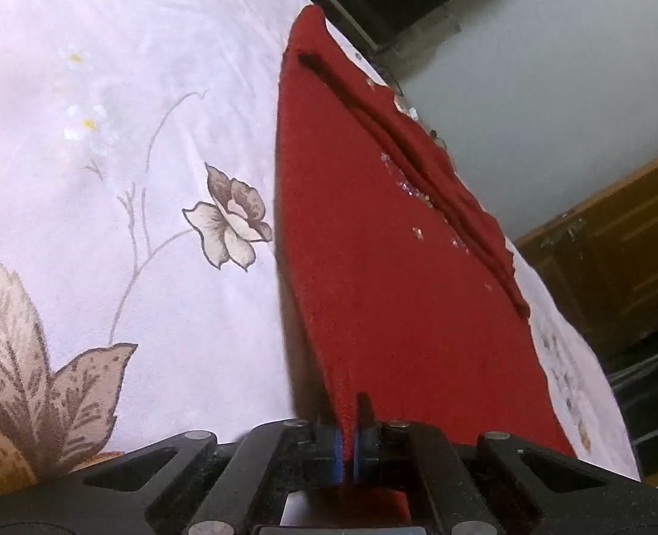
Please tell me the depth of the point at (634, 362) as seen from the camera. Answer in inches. 112.1 inches
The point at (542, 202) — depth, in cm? 159.2 centimeters
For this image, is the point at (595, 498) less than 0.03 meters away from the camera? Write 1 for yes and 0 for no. 0
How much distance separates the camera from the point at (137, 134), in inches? 5.6 inches
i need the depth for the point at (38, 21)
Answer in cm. 11.9 centimeters
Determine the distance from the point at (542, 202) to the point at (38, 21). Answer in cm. 174.6 centimeters
